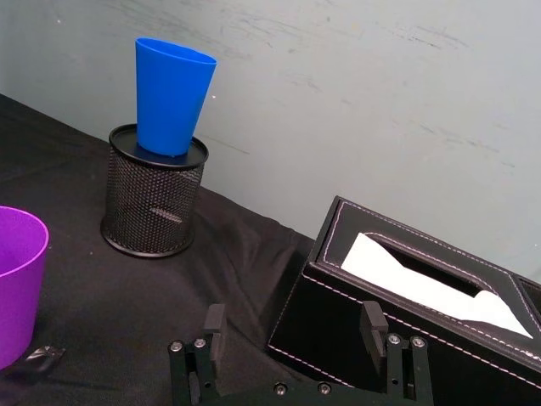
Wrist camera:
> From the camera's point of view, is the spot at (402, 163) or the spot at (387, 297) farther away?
the spot at (402, 163)
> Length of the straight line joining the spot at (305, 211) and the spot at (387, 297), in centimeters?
54.2 centimeters
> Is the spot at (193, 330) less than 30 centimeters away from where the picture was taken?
yes
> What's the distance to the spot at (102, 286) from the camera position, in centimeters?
26.5 centimeters
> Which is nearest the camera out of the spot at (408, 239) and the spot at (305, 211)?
the spot at (408, 239)
